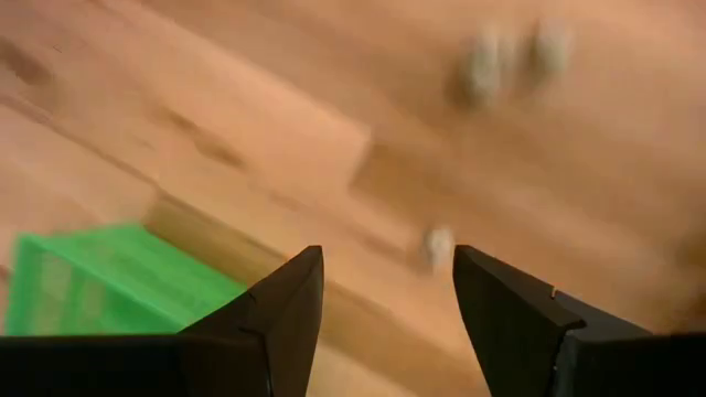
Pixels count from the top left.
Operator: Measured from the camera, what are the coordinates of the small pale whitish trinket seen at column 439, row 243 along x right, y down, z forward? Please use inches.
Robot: (1.6, 0.9, 7.3)
